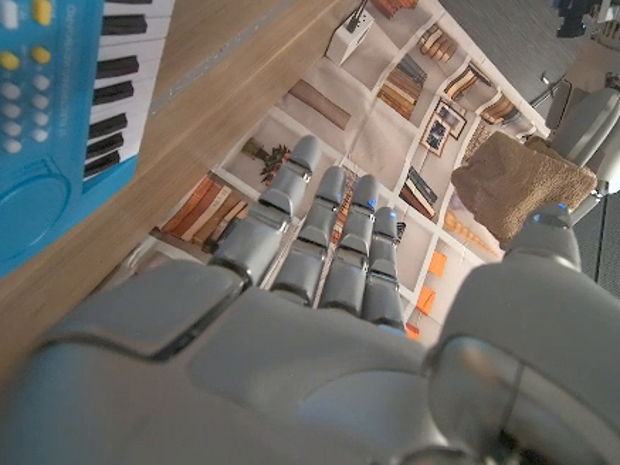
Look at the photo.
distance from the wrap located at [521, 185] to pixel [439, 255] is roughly 22.4 inches
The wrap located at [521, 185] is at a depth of 8.5 inches.
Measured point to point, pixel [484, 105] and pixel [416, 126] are 12.2 inches apart.
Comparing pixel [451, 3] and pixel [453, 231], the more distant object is pixel [451, 3].
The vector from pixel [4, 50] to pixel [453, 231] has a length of 31.6 inches.
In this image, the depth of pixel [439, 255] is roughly 29.6 inches.
